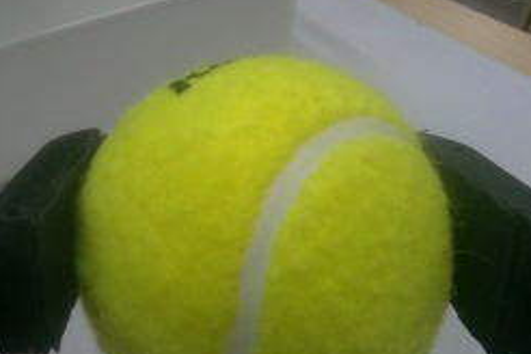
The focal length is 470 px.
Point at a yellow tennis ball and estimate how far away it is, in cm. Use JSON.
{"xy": [264, 225], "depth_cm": 6.0}
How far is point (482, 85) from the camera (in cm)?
34.8
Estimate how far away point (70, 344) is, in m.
0.216
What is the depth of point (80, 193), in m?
0.079
